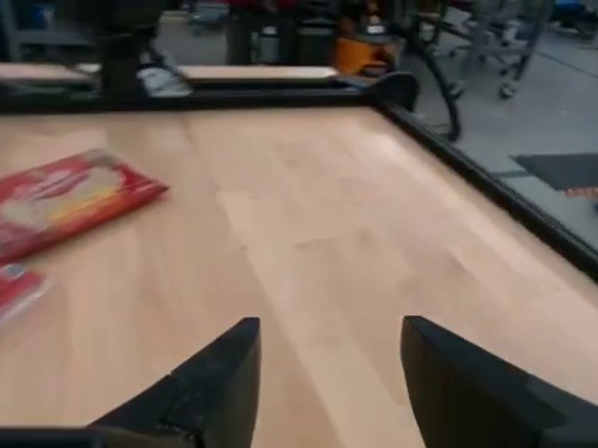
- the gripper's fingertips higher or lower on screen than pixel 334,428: higher
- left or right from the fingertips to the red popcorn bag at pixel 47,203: left
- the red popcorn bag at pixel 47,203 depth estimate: 37.4 centimeters
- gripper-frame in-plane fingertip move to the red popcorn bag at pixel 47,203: 20.6 centimeters left, 3.5 centimeters down
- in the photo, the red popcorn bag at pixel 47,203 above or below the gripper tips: above
